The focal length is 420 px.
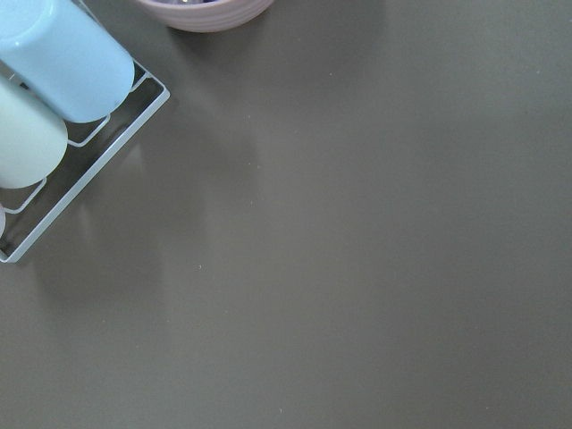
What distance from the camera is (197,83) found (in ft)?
1.36

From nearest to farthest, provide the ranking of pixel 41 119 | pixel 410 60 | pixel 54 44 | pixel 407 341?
pixel 54 44 < pixel 41 119 < pixel 407 341 < pixel 410 60

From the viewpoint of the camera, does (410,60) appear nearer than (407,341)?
No

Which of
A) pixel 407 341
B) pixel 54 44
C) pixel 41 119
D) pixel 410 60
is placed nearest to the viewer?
pixel 54 44

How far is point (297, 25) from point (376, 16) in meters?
0.08

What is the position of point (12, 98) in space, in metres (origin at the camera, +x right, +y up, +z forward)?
(-0.185, 0.080, 0.279)

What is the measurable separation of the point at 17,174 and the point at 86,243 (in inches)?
4.24

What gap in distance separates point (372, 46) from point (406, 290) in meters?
0.24

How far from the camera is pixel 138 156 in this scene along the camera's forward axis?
0.41 meters

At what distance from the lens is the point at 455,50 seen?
411mm

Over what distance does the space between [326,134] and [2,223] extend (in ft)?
0.94

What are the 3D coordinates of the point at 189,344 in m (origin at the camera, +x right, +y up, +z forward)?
(-0.089, -0.118, 0.384)

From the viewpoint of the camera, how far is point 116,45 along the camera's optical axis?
0.32 meters

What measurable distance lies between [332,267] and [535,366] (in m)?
0.20

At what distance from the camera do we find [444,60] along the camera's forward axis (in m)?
0.41

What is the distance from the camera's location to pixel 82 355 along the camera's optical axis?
386 mm

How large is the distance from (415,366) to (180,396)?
0.21 meters

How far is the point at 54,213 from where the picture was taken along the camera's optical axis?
0.40 metres

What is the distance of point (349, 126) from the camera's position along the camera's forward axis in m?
0.41

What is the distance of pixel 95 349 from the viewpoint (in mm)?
386

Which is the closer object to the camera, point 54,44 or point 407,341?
point 54,44

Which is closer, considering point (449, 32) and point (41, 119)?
point (41, 119)

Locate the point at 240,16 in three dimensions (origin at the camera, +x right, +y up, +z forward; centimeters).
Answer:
(-4.0, 17.6, 36.4)
